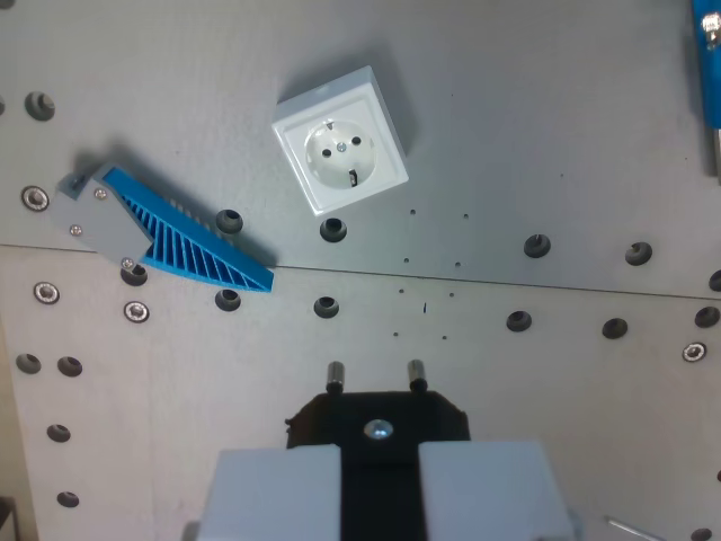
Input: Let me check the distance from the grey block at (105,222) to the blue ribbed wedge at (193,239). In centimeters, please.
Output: In the real scene, the grey block at (105,222) and the blue ribbed wedge at (193,239) are separated by 5.1 centimetres, point to point.
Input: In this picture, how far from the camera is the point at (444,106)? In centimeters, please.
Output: The point at (444,106) has a depth from the camera of 41.2 centimetres.
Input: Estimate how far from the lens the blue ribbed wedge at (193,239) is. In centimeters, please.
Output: From where the picture was taken, the blue ribbed wedge at (193,239) is about 41.8 centimetres away.
